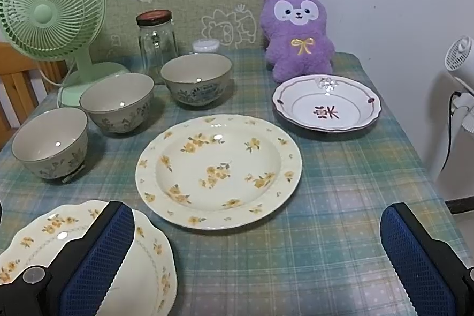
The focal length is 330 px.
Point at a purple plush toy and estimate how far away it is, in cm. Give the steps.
Location: (292, 19)
Opposite edges: (265, 35), (325, 24)
Size in pixels = √((325 − 265)² + (35 − 24)²) = 61 px
Physical size ≈ 12.3 cm
Distance from the camera = focal length × physical size / size in pixels = 330 × 12.3 / 61 = 66.5 cm
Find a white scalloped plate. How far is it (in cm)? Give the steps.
Location: (313, 102)
Opposite edges: (272, 97), (380, 108)
Size in pixels = √((380 − 272)² + (108 − 97)²) = 109 px
Physical size ≈ 17.4 cm
Distance from the camera = focal length × physical size / size in pixels = 330 × 17.4 / 109 = 52.7 cm
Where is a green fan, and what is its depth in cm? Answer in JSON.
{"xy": [49, 2], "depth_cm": 44.3}
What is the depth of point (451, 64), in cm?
63.7
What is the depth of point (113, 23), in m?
0.71
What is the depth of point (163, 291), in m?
0.26
